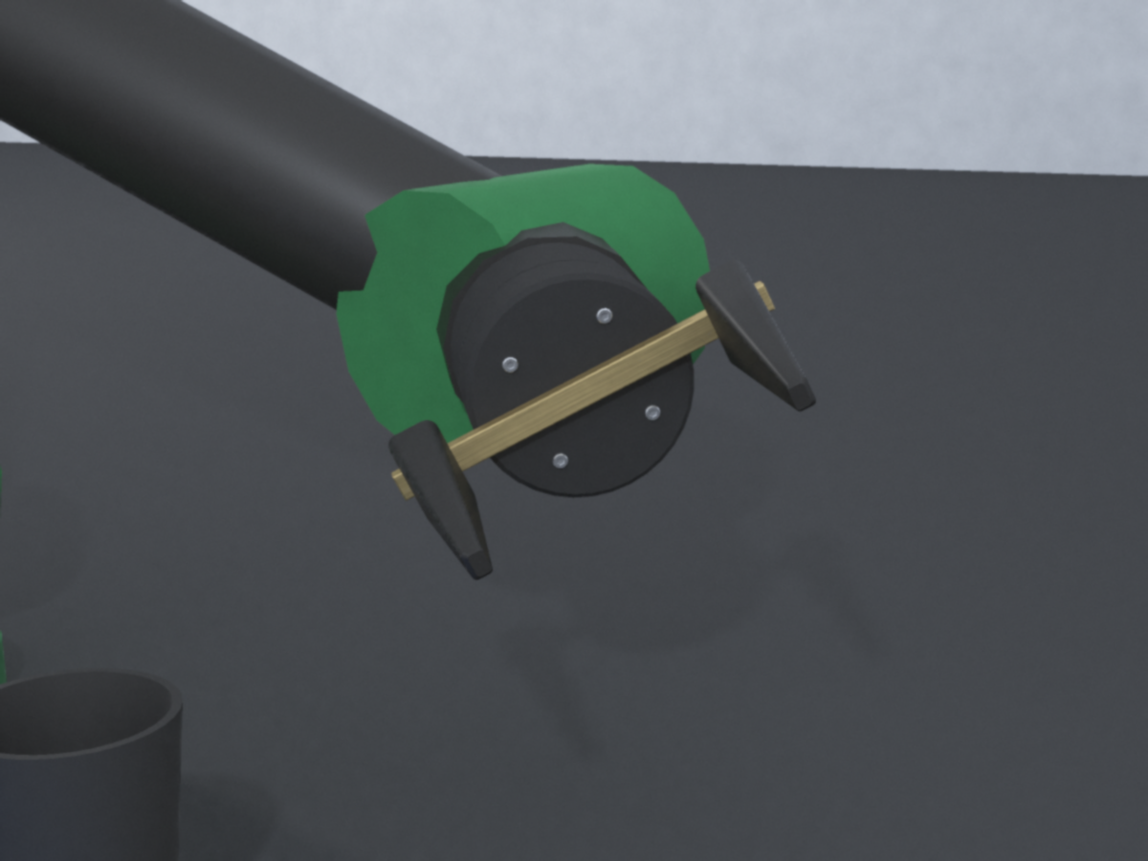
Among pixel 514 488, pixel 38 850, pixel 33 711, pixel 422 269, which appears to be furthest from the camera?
pixel 514 488

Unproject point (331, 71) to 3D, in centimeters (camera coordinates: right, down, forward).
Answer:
(-47.6, -70.5, 346.9)

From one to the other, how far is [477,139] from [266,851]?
9.146 ft

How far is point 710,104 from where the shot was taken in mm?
3138

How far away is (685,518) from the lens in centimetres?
107.0

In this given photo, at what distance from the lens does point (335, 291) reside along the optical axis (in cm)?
68.9

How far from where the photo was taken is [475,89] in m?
3.337

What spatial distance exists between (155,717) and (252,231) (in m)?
0.217

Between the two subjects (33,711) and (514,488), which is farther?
(514,488)

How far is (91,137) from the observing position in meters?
0.694

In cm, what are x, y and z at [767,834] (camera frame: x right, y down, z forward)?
(7.4, 15.4, 67.2)

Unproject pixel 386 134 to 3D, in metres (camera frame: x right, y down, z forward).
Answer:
(-0.073, -0.115, 0.686)

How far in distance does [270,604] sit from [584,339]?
0.418 metres

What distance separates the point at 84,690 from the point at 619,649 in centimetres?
35.4

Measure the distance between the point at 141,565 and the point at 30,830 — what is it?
0.509 meters

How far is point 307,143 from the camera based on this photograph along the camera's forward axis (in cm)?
67.6

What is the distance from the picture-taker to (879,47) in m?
2.981

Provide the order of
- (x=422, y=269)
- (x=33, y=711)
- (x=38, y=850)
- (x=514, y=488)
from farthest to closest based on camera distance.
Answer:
1. (x=514, y=488)
2. (x=422, y=269)
3. (x=33, y=711)
4. (x=38, y=850)

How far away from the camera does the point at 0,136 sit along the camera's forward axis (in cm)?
388.3

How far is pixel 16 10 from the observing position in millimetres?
689

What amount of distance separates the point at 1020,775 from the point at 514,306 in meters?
0.311
